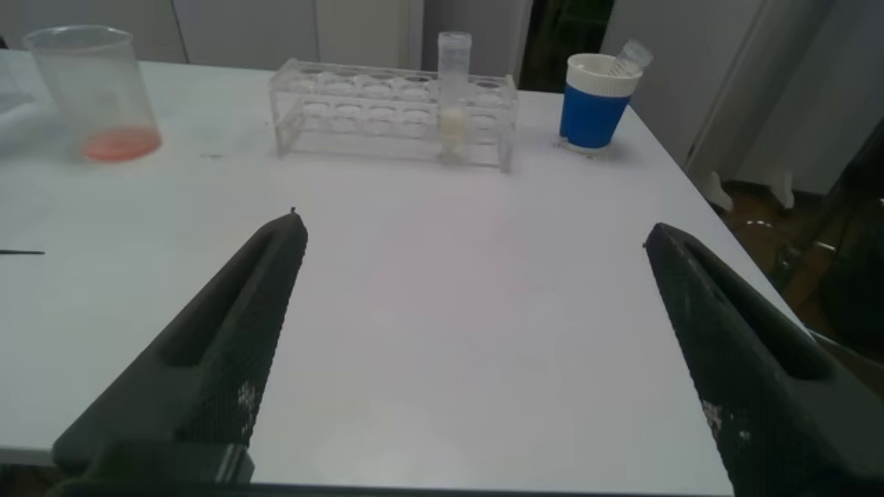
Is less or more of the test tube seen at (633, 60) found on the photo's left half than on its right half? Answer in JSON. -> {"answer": "less"}
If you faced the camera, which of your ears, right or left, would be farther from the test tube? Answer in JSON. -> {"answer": "right"}
